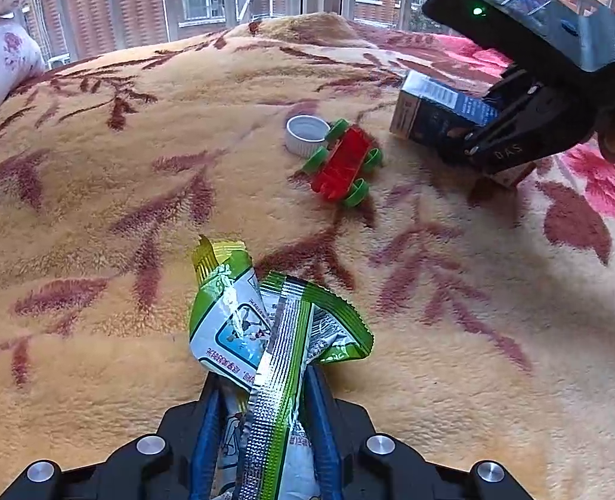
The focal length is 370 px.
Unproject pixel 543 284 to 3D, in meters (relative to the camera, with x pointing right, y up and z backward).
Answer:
(0.158, -0.018, -0.208)

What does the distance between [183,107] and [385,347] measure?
27.1 centimetres

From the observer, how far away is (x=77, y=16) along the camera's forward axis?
503 millimetres

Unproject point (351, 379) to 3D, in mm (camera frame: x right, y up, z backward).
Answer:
(18, -51, -138)

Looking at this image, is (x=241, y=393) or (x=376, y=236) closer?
(x=241, y=393)

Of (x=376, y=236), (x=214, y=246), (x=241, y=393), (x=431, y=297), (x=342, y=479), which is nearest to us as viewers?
(x=342, y=479)

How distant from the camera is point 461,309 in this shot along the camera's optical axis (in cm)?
18.6

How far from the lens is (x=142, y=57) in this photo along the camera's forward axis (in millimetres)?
417

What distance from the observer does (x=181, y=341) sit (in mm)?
148

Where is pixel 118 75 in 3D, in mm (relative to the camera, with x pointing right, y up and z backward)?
(-220, 218, -366)

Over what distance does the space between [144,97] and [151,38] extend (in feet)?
1.262

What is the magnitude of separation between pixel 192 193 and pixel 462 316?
175mm

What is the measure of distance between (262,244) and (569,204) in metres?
0.281

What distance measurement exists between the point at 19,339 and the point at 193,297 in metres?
0.093

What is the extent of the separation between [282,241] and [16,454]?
0.171m

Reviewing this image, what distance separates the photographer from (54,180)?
22.1 centimetres

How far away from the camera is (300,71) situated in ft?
1.224

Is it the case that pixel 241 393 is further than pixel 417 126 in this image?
No

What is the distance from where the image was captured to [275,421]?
0.089m

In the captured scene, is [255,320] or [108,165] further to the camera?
[108,165]

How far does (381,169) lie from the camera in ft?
0.846

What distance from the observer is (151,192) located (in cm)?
21.9

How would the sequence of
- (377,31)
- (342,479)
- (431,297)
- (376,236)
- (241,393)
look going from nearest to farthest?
(342,479), (241,393), (431,297), (376,236), (377,31)
